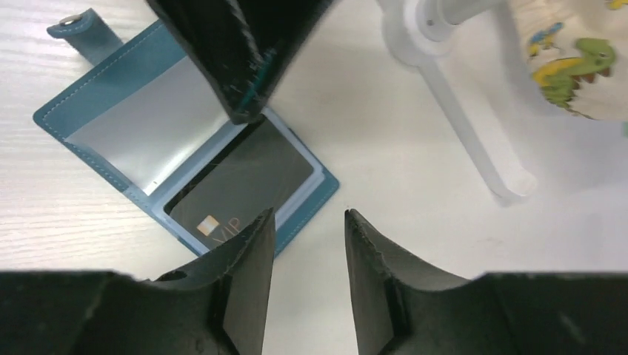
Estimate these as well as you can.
Input: which way to slide the black VIP credit card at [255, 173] so it lines up with the gripper, left or right in the photo?
Output: right
Input: Which side of the gripper jaws is the card holder at [206, 170] on in the image, right or left?
Output: left
